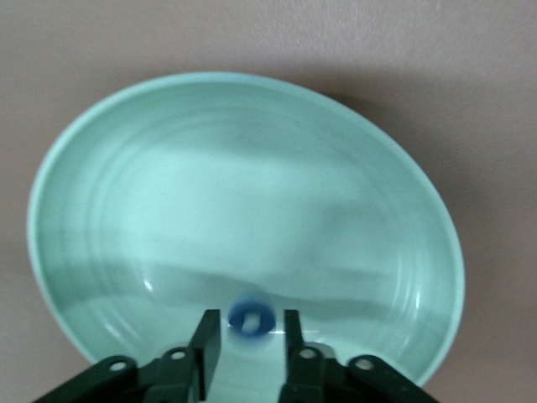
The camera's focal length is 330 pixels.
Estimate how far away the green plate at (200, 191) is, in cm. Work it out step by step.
True size ~ 18.5 cm
Edges: (28, 237), (456, 237)
Apparent size = 456 - 28 = 428 px
Distance from the camera = focal length * true size / apparent size = 330 * 18.5 / 428 = 14.3 cm
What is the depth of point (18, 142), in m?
0.16
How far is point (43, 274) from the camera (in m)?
0.16
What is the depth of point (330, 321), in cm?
17.3
